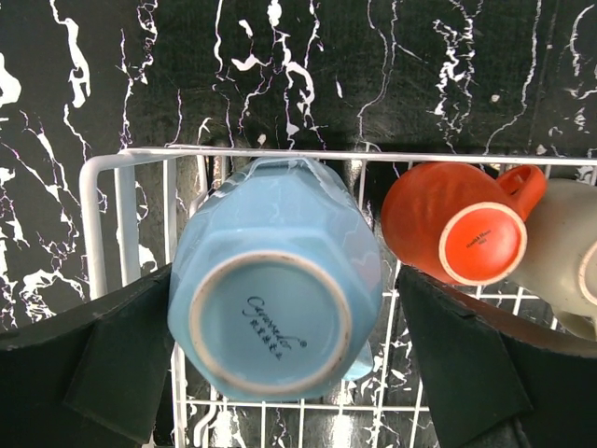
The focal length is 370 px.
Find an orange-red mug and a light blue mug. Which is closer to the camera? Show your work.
Orange-red mug: at (457, 229), depth ~ 15.5 cm
Light blue mug: at (280, 233), depth ~ 10.0 cm
Comparison: 10.0 < 15.5
Answer: light blue mug
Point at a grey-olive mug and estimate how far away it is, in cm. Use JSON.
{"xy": [569, 261], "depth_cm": 16.3}
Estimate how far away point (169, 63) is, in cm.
22.9
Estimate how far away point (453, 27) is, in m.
0.23
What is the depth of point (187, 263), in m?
0.11
